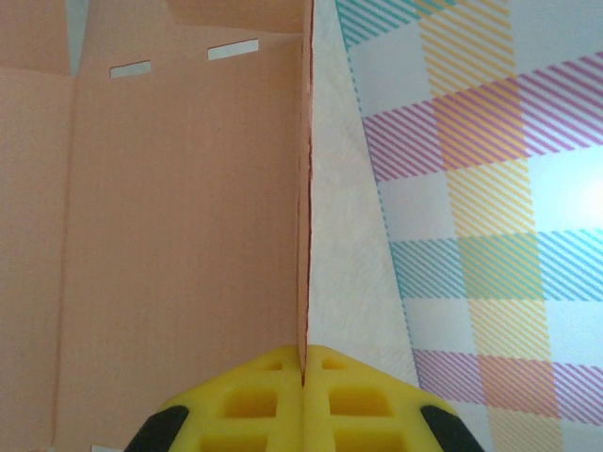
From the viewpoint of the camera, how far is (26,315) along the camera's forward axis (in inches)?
5.72

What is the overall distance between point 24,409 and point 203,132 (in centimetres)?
13.2

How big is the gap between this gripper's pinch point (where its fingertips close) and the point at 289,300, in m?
0.05

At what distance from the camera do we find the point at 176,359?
0.14 m

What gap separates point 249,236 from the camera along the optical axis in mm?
146

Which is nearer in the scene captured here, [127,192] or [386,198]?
[127,192]

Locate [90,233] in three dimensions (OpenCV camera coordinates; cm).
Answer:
(-8.5, 0.2, 15.1)

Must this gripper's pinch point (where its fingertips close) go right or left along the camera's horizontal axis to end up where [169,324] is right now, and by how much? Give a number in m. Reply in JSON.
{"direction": "left", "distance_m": 0.052}

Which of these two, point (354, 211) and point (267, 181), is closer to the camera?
point (267, 181)

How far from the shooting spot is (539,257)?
0.43 meters

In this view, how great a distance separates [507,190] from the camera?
1.388ft

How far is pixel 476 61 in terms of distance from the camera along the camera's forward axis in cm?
39.7

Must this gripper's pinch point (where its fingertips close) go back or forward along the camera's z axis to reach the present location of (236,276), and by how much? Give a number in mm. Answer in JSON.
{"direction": "forward", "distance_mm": 53}

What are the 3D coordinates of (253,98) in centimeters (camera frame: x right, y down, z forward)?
(-1.8, -5.3, 15.3)

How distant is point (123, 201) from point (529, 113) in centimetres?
41.0

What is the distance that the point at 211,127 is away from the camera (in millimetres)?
153

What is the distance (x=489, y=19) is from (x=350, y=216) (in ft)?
0.81

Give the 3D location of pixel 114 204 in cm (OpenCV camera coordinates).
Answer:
(-7.5, -0.9, 15.2)

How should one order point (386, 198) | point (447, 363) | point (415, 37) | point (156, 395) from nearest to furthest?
point (156, 395) < point (415, 37) < point (386, 198) < point (447, 363)

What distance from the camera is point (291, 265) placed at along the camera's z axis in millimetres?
145

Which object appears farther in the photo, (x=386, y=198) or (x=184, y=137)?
(x=386, y=198)

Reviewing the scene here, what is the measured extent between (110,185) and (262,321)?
0.277 feet

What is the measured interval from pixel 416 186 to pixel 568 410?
345mm

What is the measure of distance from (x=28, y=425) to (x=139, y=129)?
127 mm

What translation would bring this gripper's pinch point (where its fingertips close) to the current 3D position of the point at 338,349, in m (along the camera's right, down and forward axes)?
(0.040, 0.088, 0.278)

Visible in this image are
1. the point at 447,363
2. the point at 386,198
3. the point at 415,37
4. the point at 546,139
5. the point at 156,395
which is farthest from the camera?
the point at 447,363

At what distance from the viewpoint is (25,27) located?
0.504 ft
